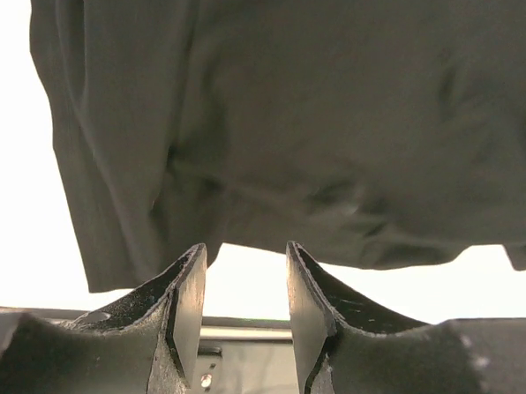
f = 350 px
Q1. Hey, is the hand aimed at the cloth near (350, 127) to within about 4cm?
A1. Nope

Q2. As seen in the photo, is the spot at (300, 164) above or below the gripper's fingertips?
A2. Above

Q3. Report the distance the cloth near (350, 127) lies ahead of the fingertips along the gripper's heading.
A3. Approximately 13.6cm

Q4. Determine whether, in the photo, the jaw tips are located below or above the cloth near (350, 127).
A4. Below

